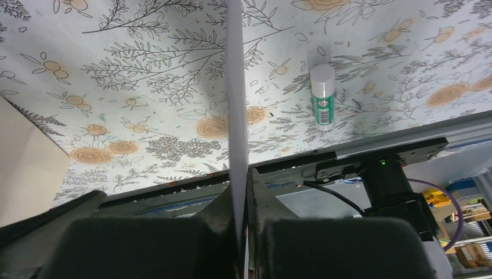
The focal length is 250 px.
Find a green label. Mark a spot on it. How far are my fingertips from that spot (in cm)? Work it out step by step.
Where the fingertips would meet: at (247, 173), depth ≈ 14.9 cm
Green label: at (323, 107), depth ≈ 23.2 cm
Ahead = object depth − fingertip depth = 23.2 − 14.9 = 8.3 cm
Right of the fingertips ≈ 7.0 cm
Down from the fingertips ≈ -5.1 cm
Straight-line distance = √(ahead² + right² + down²) = √(8.3² + 7.0² + (-5.1)²) = 12.0 cm
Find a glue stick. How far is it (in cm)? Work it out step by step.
Position in the image: (322, 72)
Opposite edges: (311, 97), (333, 97)
Size in pixels = 333 − 311 = 22 px
True size ≈ 1.9 cm
Distance = focal length × true size / size in pixels = 250 × 1.9 / 22 = 21.6 cm
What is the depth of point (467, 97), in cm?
29.1
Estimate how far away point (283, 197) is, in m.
0.516
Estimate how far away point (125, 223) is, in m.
0.034
